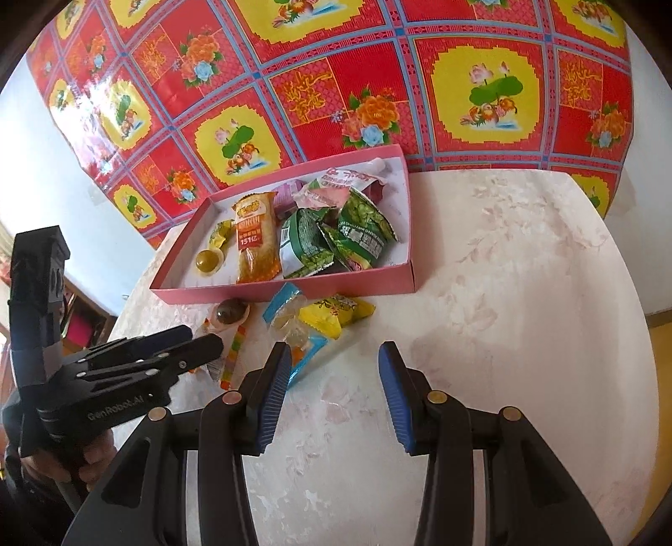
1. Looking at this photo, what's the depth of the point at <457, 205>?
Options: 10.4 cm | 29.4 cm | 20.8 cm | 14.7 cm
20.8 cm
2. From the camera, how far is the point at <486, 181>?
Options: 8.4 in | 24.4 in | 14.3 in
8.4 in
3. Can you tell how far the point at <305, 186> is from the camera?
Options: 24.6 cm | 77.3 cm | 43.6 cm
24.6 cm
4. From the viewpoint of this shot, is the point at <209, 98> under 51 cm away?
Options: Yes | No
Yes
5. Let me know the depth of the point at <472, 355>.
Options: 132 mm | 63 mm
132 mm
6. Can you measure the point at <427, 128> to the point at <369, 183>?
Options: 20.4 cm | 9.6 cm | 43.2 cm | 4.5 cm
9.6 cm
